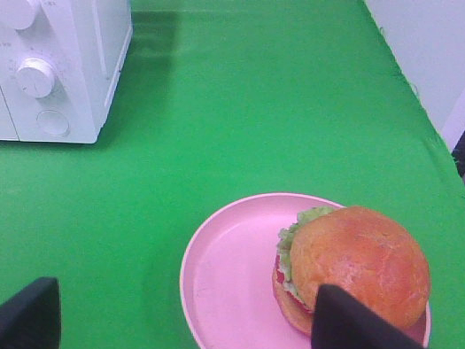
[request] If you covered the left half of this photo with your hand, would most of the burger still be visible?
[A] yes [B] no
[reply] A
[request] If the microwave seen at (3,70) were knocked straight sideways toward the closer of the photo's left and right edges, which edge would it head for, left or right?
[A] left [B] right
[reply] A
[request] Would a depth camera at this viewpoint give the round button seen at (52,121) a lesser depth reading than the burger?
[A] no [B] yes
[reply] A
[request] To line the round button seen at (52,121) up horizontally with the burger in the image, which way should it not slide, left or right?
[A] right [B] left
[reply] B
